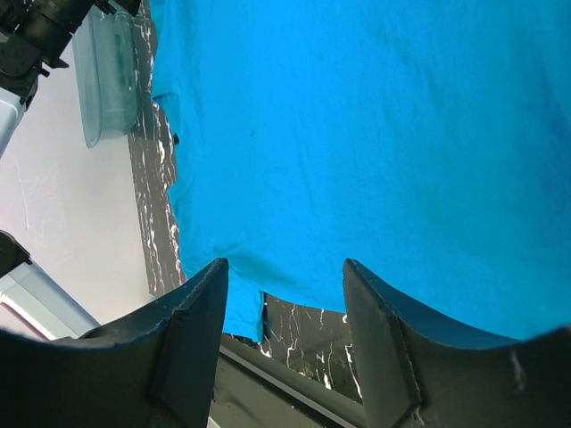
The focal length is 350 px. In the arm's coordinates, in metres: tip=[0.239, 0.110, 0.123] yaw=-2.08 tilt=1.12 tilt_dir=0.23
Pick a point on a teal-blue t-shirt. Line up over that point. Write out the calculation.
Teal-blue t-shirt: pixel (391, 135)
Spot straight below the gripper: (430, 233)
Offset right in the image ≈ -0.029 m
Offset up in the image ≈ 0.060 m
Image right, in the arm's axes = (cos(yaw), sin(yaw)) = (cos(-2.08), sin(-2.08)) = (-0.487, -0.873)
Image up, in the arm's axes = (-sin(yaw), cos(yaw)) = (0.873, -0.487)
Move = offset right × image right + offset up × image up = -0.029 × (-0.487, -0.873) + 0.060 × (0.873, -0.487) = (0.067, -0.004) m
Target = tip + move = (0.239, 0.110) + (0.067, -0.004) = (0.306, 0.106) m
Distance to move = √(0.067² + (-0.004)²) = 0.067 m
Lined up before moving (within 0.02 m)? 0.067 ≥ 0.02, so no
